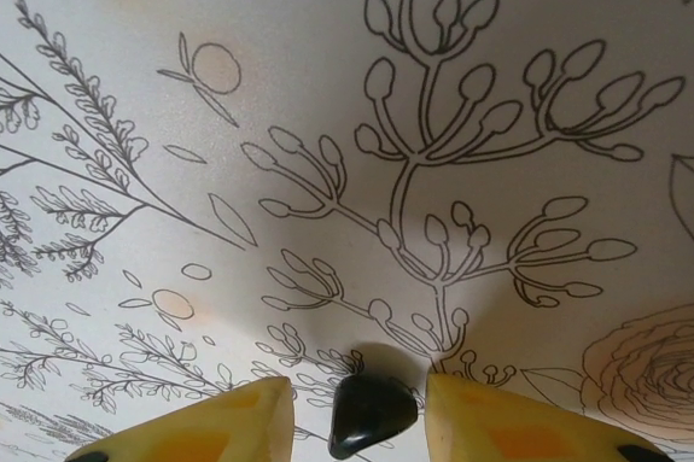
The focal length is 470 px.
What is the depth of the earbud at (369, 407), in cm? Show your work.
Actual size ≈ 1.6 cm
Endpoints: (332, 424), (407, 390)
Size in the image = √((407 - 332)² + (424 - 390)²) = 82 px
Distance = focal length × actual size / size in the image = 470 × 1.6 / 82 = 9.2 cm
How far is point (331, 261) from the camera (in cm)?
7.8
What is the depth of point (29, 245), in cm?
9.5
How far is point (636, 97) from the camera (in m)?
0.051
